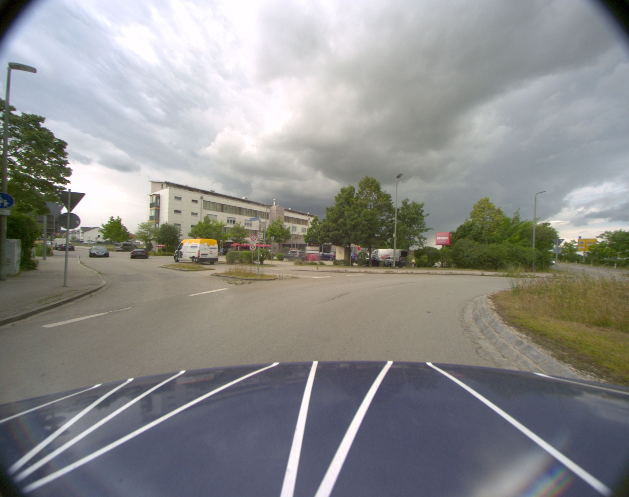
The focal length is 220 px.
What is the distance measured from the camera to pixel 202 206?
50.2 metres

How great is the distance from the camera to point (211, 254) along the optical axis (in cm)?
2123

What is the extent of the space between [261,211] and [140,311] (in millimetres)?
60638

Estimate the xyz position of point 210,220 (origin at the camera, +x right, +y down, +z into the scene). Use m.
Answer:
(-20.10, -5.88, 42.21)

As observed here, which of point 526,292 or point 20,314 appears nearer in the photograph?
point 20,314

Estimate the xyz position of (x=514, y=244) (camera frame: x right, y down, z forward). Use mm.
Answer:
(22141, -747, 24623)

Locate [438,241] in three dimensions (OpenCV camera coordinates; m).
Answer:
(15.11, -1.17, 27.24)

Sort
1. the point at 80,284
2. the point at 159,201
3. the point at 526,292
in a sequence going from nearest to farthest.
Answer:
the point at 526,292 → the point at 80,284 → the point at 159,201

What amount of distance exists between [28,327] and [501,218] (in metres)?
38.0

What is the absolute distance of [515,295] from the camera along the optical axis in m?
6.75

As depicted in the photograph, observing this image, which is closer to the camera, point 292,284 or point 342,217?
point 292,284

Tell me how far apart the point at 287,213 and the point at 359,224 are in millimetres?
55816

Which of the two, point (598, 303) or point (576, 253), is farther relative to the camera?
point (576, 253)

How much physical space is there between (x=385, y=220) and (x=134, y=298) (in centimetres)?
2122

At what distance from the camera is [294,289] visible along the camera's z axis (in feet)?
30.1

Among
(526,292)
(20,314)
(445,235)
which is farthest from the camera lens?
(445,235)

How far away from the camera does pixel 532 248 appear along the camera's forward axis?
74.8 ft

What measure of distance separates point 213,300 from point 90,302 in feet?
11.4

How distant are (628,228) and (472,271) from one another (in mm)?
53946

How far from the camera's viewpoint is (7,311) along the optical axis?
17.1 ft

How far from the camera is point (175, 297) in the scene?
7.45m

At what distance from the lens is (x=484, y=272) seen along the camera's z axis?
19.6m

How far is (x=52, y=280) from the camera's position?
9.72 metres
